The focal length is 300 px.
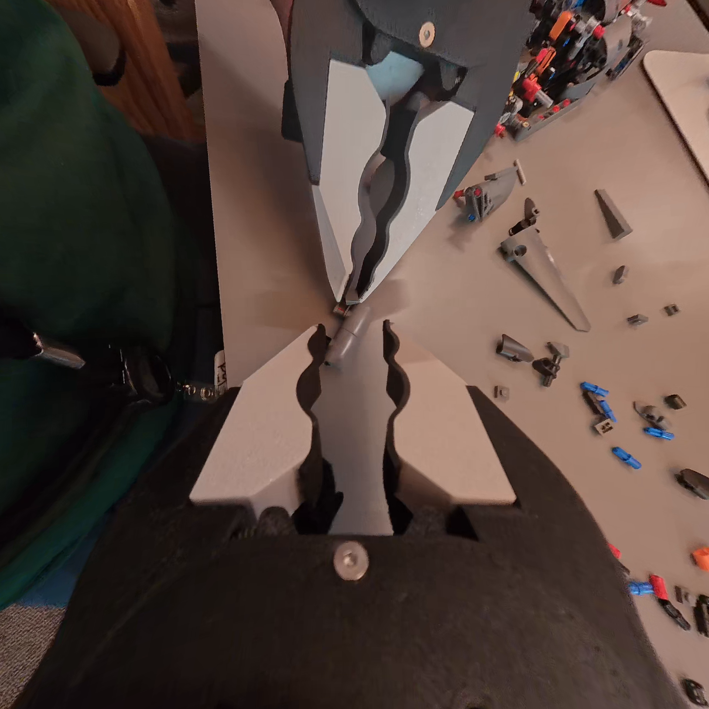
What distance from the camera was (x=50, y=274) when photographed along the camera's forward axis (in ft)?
0.35

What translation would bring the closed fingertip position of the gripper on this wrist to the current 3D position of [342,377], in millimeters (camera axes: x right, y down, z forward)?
(-8, 29, 26)

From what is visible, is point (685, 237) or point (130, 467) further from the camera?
point (685, 237)

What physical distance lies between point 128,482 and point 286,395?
0.15m

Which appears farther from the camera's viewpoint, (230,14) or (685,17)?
(685,17)

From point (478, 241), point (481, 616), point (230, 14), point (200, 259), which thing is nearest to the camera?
point (481, 616)

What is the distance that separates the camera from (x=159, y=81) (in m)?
0.53

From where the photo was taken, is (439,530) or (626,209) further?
(626,209)

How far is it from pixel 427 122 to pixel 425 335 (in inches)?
4.38

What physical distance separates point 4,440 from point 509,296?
0.27 metres

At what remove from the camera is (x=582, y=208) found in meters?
0.25

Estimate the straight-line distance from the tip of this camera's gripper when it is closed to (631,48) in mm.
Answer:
400

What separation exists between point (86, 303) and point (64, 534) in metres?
0.12

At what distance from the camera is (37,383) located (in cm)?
10.7

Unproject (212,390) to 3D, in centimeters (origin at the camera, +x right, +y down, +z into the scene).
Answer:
(-8.8, 2.3, 18.4)

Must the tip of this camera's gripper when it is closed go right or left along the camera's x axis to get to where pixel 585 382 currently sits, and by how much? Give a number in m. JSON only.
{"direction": "right", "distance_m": 0.153}

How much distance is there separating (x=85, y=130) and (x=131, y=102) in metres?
0.62

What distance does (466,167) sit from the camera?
0.465ft

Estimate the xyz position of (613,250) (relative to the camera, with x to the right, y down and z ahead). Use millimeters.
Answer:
(209, -84, 239)

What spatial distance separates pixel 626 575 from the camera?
0.554 feet

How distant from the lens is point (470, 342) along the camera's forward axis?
198mm

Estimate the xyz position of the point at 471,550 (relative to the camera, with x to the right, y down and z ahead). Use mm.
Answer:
(20, 33, 51)

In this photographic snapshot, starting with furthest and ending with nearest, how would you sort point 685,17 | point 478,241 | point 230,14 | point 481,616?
1. point 685,17
2. point 230,14
3. point 478,241
4. point 481,616

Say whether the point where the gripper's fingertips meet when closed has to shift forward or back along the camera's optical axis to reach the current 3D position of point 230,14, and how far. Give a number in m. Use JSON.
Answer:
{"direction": "forward", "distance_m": 0.096}

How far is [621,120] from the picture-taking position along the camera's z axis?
0.940 feet

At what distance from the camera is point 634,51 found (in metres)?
0.28

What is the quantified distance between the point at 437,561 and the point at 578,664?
0.065ft
